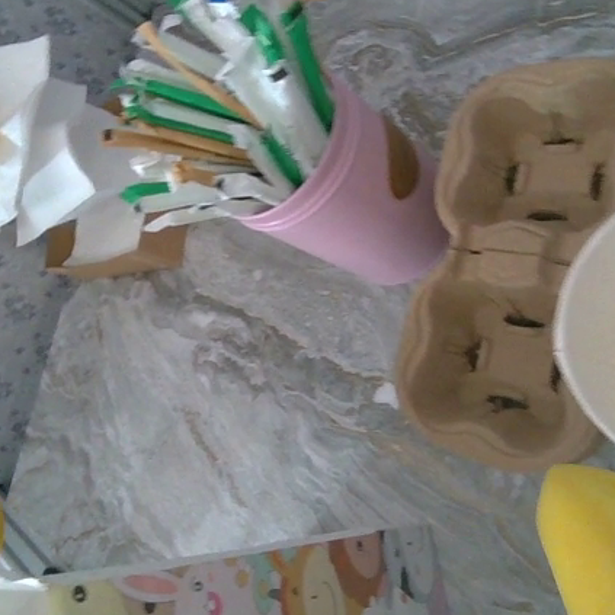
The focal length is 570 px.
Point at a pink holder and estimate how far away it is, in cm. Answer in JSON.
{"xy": [364, 214], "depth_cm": 34.4}
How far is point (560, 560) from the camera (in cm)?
8.9
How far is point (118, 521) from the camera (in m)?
0.591
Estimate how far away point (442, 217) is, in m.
0.328
